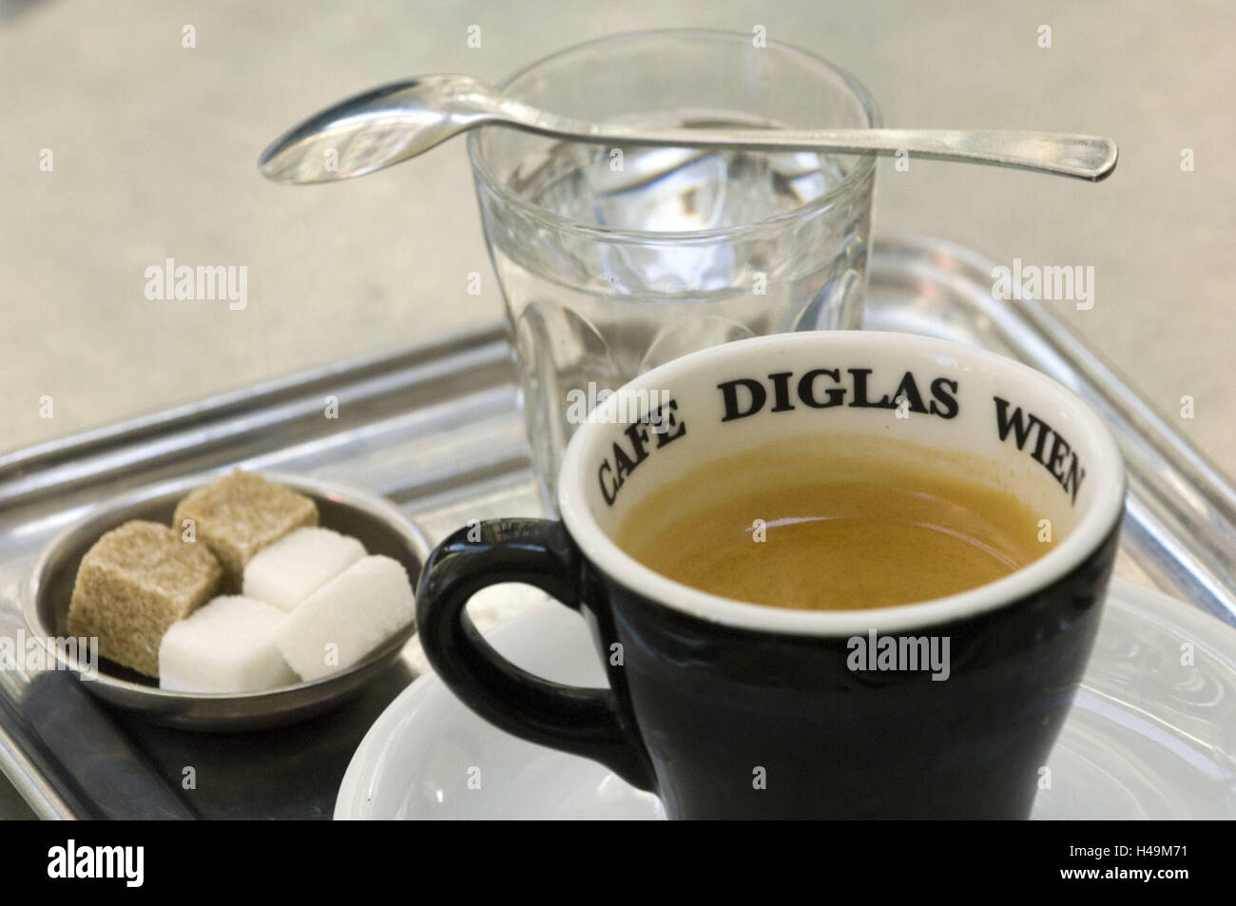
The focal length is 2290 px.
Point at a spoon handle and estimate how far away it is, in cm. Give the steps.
Location: (866, 140)
Edges: (501, 120), (1113, 155)
Size in pixels = √((1113 - 501)² + (155 - 120)²) = 613 px
True size ≈ 9.6 cm
Depth = focal length · true size / size in pixels = 2290 · 9.6 / 613 = 35.9 cm
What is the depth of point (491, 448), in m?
0.44
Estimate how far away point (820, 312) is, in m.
0.37
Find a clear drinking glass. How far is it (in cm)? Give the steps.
Location: (668, 215)
Edges: (513, 334), (851, 78)
Size in pixels = √((851 - 513)² + (334 - 78)²) = 424 px
True size ≈ 7.1 cm
Depth = focal length · true size / size in pixels = 2290 · 7.1 / 424 = 38.3 cm
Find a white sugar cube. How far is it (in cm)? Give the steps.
Location: (347, 617)
Edges: (287, 660), (407, 573)
Size in pixels = √((407 - 287)² + (660 - 573)²) = 148 px
True size ≈ 2.4 cm
Depth = focal length · true size / size in pixels = 2290 · 2.4 / 148 = 37.1 cm
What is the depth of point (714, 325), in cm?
36.5
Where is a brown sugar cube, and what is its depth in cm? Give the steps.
Location: (140, 591)
Edges: (86, 637), (189, 543)
Size in pixels = √((189 - 86)² + (637 - 543)²) = 139 px
True size ≈ 2.3 cm
Depth = focal length · true size / size in pixels = 2290 · 2.3 / 139 = 37.9 cm
